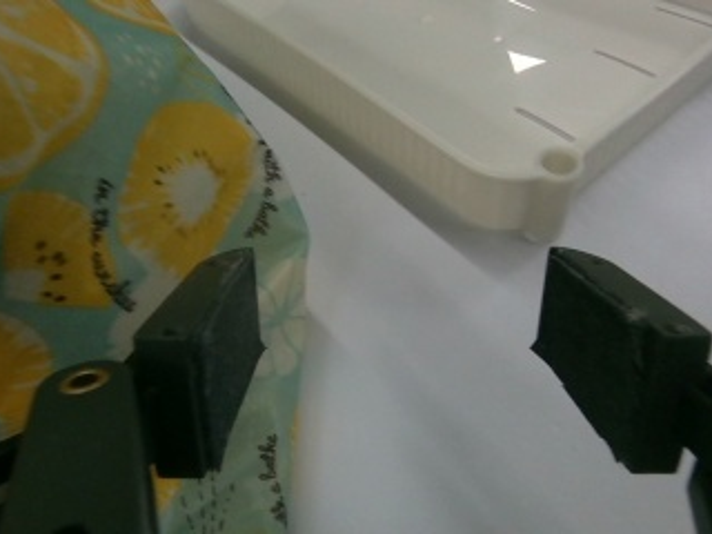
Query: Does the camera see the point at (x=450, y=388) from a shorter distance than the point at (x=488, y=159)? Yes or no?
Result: yes
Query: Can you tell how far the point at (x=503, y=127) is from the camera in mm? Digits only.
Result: 234
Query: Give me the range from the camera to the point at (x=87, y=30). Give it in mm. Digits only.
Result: 90
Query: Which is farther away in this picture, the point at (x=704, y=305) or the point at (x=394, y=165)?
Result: point at (x=394, y=165)
